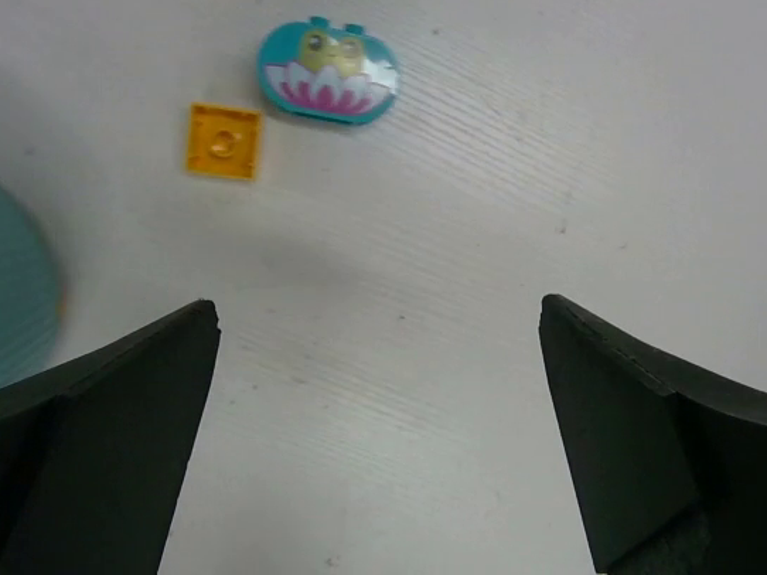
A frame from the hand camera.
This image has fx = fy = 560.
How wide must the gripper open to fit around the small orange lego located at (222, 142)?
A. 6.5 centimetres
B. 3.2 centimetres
B
